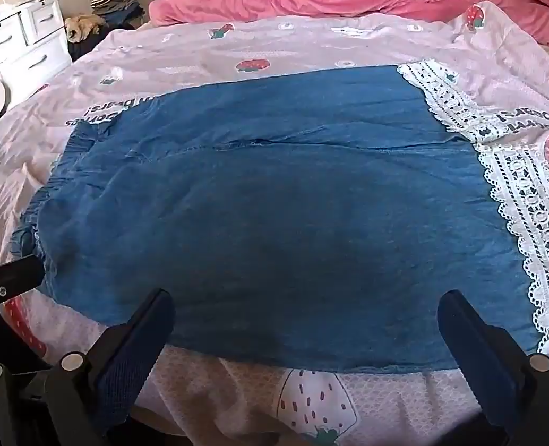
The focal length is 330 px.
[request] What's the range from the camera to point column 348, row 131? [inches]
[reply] 11.3
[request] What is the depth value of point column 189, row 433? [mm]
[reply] 190
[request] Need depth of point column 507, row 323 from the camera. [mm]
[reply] 154
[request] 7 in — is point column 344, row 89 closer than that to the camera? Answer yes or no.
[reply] no
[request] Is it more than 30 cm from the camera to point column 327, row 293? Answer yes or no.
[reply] no
